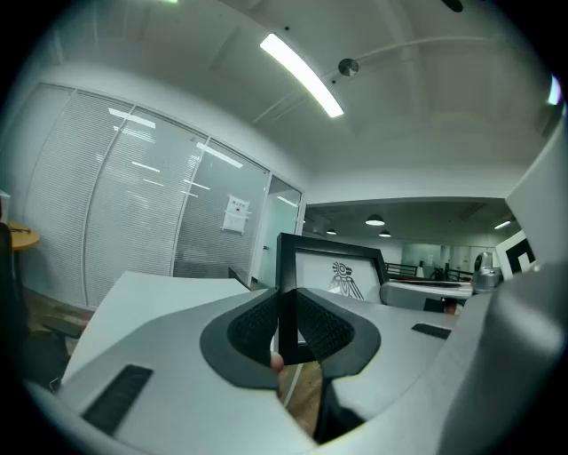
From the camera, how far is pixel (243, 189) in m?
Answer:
1.99
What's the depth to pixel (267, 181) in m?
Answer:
2.31
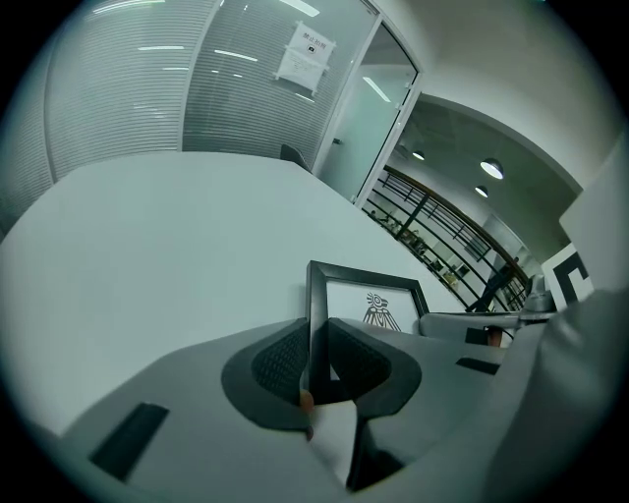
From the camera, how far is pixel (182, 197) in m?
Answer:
0.22
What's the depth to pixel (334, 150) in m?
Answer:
2.33
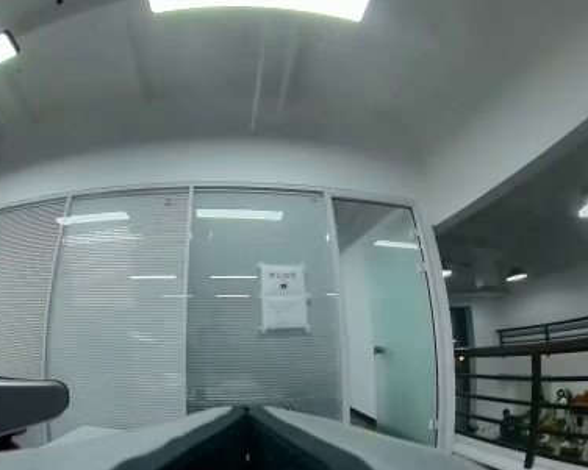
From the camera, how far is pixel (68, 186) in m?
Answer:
1.60
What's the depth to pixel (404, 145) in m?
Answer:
2.86
